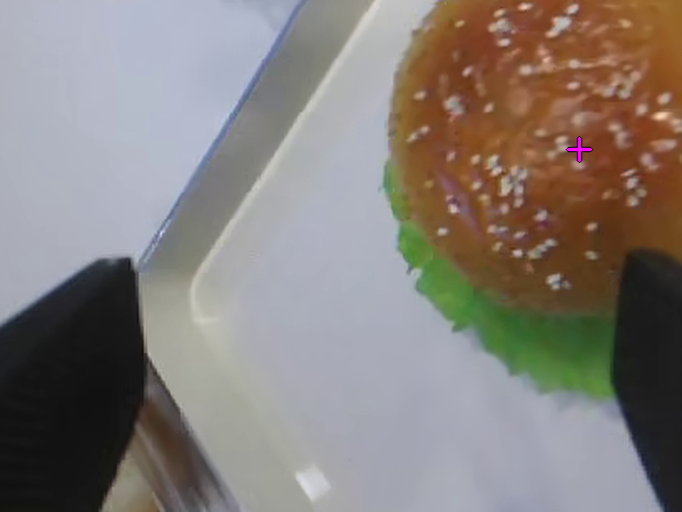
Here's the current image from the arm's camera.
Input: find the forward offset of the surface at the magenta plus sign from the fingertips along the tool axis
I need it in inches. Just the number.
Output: 2.4
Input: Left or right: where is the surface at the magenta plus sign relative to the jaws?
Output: right
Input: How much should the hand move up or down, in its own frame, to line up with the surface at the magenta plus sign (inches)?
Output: up: 0.3
